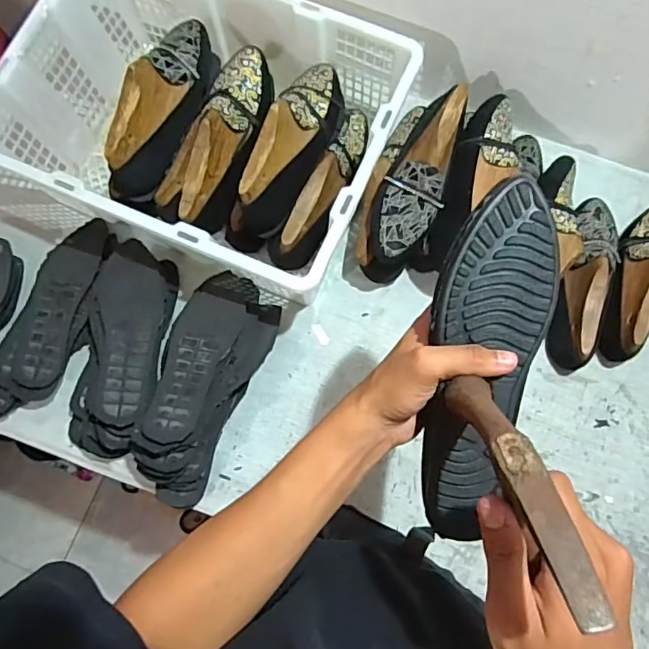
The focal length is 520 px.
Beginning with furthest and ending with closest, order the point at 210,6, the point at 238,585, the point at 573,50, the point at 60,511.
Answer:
the point at 60,511
the point at 210,6
the point at 573,50
the point at 238,585

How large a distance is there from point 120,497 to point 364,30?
4.075 feet

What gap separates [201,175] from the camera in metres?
0.673

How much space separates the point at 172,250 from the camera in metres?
0.786

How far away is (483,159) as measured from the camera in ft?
2.176

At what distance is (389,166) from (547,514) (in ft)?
1.832

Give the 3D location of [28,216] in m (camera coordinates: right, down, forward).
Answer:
(-0.433, -0.155, 0.805)

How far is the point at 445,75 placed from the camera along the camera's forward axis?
2.491 ft

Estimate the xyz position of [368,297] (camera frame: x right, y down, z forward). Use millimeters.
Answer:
(65, -37, 745)

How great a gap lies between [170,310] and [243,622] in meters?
0.453

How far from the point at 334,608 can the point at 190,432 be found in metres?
0.317

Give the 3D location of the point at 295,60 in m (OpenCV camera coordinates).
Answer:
(-0.038, -0.360, 0.753)

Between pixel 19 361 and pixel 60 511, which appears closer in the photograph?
pixel 19 361

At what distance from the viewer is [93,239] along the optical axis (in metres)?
0.767

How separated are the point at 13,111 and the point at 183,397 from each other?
431mm

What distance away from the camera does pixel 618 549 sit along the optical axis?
24.6cm

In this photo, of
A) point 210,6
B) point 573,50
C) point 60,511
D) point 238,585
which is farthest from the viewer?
point 60,511

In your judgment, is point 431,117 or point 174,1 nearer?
point 431,117

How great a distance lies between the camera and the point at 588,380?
0.697m

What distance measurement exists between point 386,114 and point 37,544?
54.27 inches

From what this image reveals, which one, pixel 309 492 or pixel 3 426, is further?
pixel 3 426

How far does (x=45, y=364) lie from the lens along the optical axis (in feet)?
2.269

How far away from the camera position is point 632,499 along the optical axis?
0.646 meters
